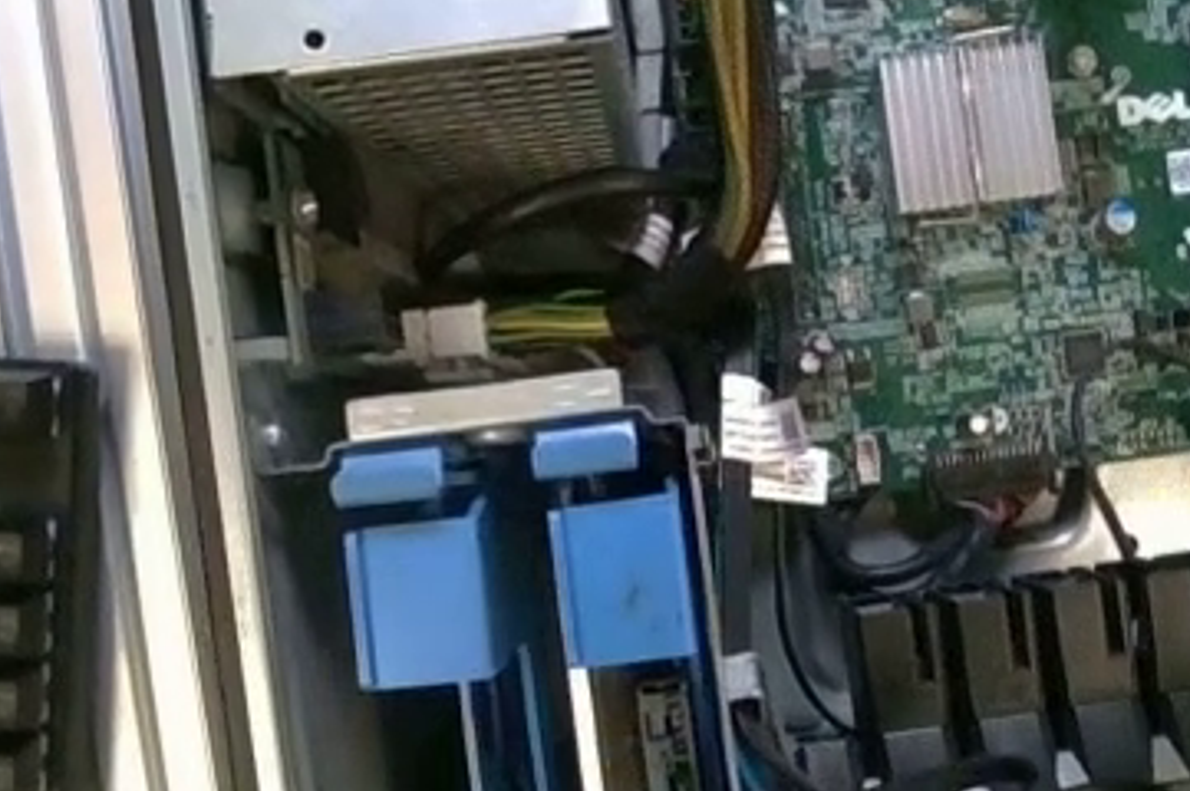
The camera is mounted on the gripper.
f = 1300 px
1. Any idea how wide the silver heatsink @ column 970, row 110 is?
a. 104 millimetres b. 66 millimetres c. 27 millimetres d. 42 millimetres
d.
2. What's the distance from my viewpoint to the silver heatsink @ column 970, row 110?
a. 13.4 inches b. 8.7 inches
a.
